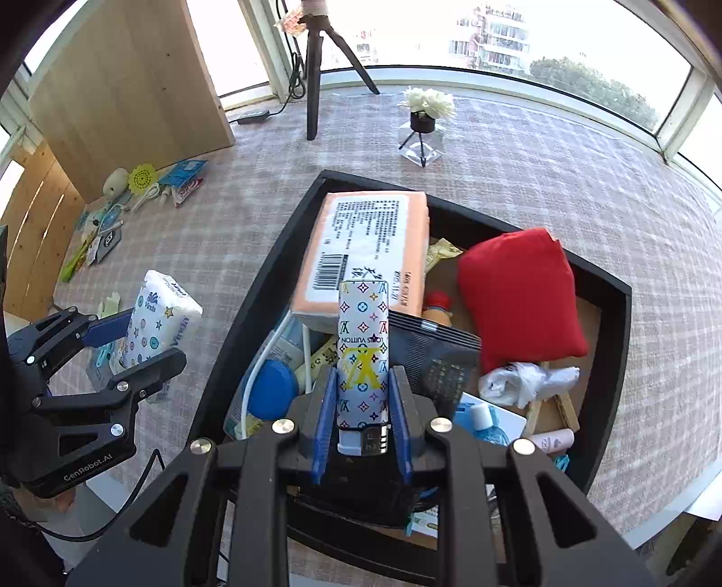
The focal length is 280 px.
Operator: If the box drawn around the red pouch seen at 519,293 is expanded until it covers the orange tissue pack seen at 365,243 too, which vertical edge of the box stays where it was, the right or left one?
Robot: right
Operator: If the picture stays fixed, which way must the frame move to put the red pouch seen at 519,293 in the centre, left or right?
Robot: right
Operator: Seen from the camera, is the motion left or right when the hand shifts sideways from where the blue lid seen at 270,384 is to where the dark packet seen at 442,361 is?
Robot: right
